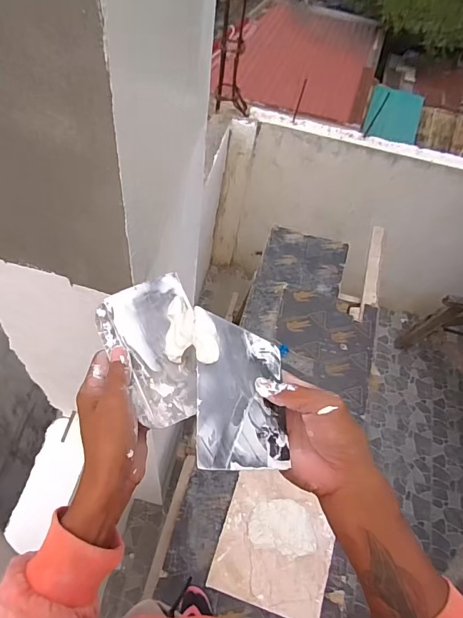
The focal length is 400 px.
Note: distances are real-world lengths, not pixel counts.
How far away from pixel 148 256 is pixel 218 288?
2349 mm

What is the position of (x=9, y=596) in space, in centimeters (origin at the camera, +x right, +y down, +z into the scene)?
(-16.9, 21.8, 26.3)

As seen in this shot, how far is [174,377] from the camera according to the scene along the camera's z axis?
0.376 meters

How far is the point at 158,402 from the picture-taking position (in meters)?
0.364

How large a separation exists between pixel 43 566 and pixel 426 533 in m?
2.599

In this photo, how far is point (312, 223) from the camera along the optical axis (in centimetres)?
255.2

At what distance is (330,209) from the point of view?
246.8cm

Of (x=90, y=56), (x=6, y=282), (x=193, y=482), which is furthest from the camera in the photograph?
(x=193, y=482)

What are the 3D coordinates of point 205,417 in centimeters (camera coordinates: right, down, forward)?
(-2.1, 8.5, 30.1)

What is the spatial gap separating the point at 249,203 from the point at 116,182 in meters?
2.169

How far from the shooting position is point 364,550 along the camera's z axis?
0.325m

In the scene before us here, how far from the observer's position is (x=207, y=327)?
34.3cm

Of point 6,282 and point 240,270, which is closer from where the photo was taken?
point 6,282

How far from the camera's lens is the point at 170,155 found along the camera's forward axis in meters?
0.599

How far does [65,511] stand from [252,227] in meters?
2.426

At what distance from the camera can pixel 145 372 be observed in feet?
1.234

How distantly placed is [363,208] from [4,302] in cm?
213.0

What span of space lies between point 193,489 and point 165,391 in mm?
1120

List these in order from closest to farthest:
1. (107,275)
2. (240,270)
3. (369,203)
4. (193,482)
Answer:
(107,275)
(193,482)
(369,203)
(240,270)

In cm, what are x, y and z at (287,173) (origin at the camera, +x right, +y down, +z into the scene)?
(28.8, -70.0, 235.2)

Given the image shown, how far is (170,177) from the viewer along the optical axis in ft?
2.022

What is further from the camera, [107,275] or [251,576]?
[251,576]

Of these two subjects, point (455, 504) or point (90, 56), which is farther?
point (455, 504)
